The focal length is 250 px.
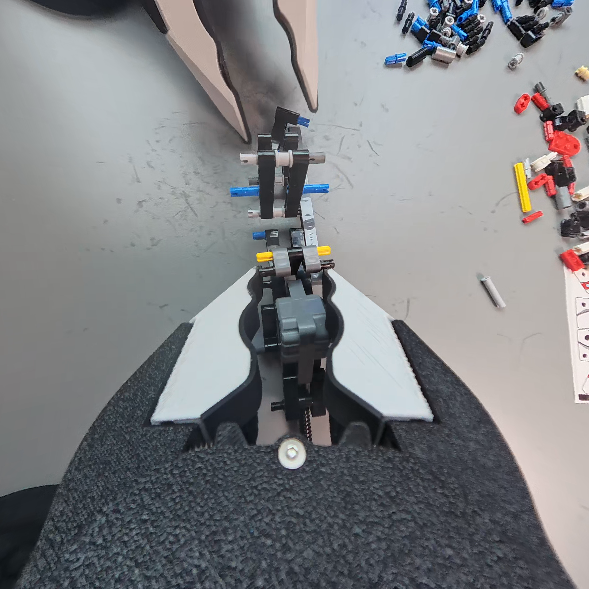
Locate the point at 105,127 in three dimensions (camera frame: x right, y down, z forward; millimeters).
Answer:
(-131, -115, 171)

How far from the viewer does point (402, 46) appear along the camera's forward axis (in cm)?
20.0

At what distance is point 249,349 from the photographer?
0.08 m

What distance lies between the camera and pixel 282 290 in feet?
0.48

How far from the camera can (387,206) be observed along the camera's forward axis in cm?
18.5

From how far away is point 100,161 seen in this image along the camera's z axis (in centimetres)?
16.8

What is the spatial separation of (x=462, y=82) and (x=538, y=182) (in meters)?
0.10

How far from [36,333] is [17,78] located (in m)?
0.17

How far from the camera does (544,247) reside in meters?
0.19

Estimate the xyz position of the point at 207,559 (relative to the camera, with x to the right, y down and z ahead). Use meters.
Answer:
(-0.014, 0.042, 0.039)

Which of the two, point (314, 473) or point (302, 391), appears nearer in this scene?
point (314, 473)

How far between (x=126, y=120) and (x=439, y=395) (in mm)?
241

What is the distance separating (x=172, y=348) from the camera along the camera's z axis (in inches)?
3.22

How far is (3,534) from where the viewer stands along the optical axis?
0.13 meters

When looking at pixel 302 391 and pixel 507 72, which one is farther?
pixel 507 72

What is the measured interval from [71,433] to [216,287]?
0.400ft

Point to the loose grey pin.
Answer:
(492, 291)

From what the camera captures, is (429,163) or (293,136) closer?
(293,136)
